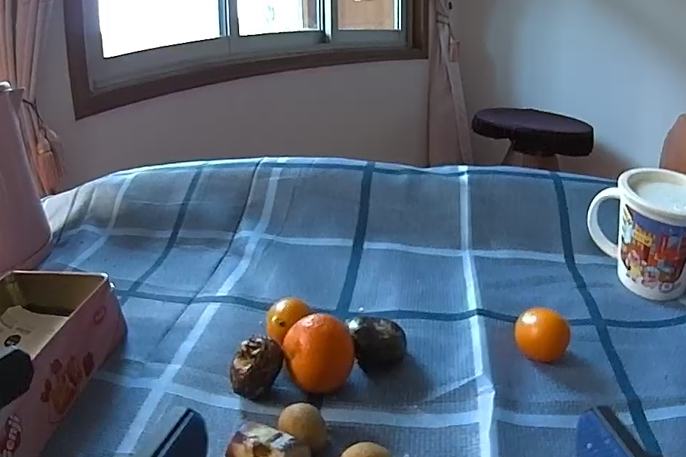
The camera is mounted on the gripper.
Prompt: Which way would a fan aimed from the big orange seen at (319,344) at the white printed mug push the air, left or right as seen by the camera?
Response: right

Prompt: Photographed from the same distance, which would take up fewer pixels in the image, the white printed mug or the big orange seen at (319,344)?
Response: the big orange

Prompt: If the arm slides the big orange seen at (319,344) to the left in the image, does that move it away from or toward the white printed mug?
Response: away from

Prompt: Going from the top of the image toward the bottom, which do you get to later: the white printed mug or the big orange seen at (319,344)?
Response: the big orange

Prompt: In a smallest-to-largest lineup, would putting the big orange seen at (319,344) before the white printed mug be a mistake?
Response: no

